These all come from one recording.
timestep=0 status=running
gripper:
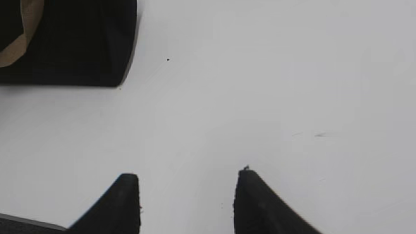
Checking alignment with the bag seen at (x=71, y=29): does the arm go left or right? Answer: left
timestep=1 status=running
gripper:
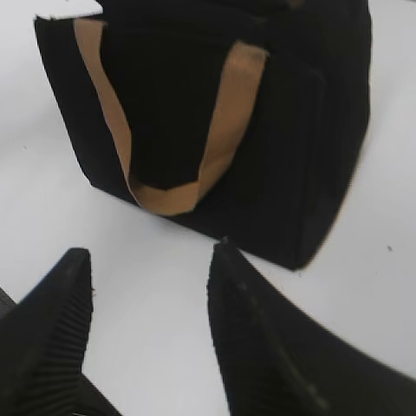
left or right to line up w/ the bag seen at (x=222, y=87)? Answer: right
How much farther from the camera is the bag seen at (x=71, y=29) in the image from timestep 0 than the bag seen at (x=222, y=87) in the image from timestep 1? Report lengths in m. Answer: 0.102 m
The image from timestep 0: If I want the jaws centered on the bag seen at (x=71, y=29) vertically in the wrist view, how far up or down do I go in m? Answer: up by 0.013 m
